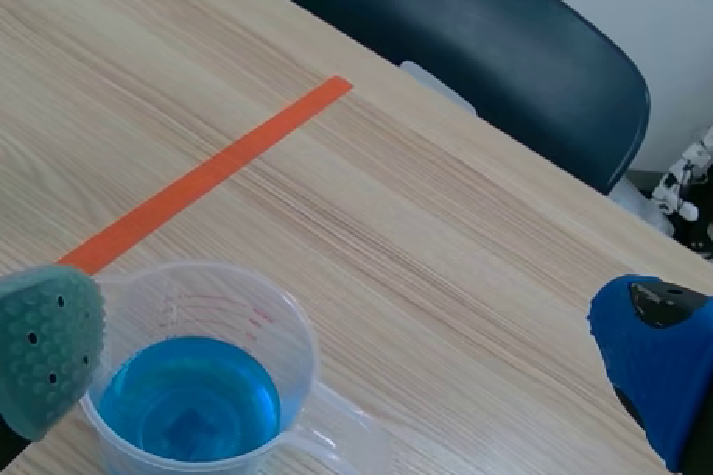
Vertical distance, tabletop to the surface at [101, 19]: 0.000m
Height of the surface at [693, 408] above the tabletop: 0.235m
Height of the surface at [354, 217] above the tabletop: 0.000m
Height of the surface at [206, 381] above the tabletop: 0.024m
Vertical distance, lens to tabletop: 0.299m
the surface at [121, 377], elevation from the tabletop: 0.033m
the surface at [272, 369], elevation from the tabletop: 0.043m
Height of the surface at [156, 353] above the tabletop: 0.033m
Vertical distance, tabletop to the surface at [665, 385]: 0.233m
